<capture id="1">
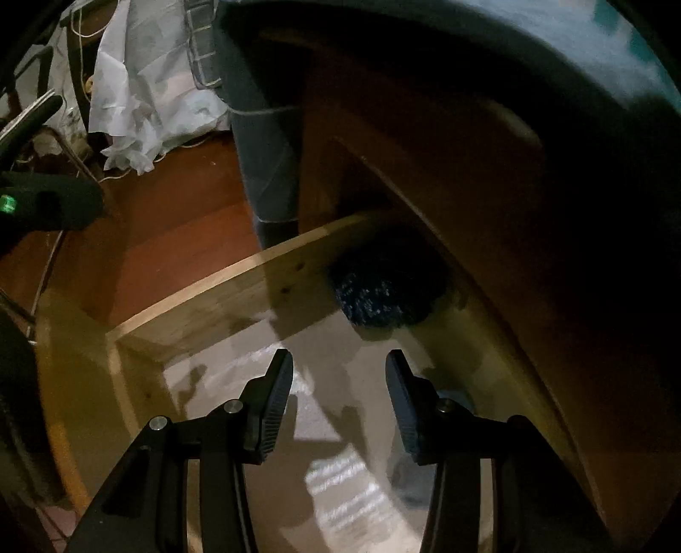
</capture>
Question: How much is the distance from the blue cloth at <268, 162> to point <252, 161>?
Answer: 0.015 m.

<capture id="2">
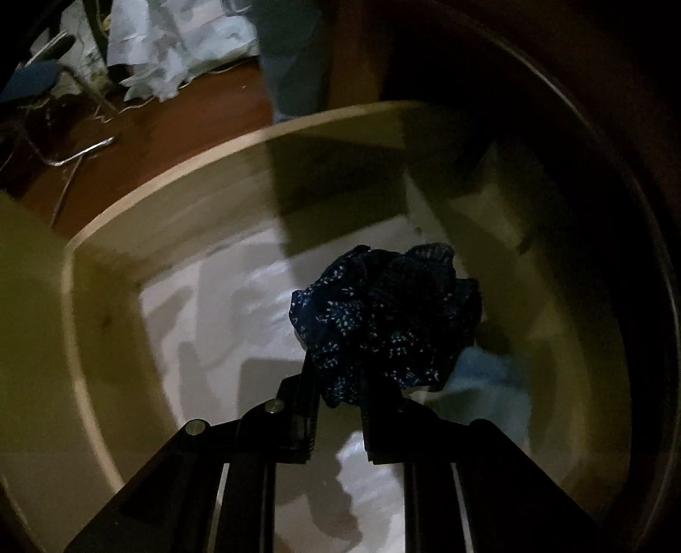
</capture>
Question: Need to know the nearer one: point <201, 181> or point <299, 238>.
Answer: Point <201, 181>.

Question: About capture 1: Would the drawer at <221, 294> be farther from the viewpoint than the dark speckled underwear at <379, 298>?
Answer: Nope.

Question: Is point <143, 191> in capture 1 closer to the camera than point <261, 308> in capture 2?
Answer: Nope.

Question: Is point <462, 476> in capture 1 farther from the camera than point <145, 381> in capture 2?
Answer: Nope.

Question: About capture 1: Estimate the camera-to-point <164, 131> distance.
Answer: 0.624 m.

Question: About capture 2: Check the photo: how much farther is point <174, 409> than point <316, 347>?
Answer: 0.024 m.

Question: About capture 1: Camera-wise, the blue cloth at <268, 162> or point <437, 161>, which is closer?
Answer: Point <437, 161>.

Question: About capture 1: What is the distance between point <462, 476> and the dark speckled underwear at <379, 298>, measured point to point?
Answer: 0.160 m.

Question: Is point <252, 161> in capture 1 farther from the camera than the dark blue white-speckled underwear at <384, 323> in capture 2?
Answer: Yep.

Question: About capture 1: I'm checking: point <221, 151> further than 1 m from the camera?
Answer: Nope.

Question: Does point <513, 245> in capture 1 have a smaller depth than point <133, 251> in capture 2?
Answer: Yep.

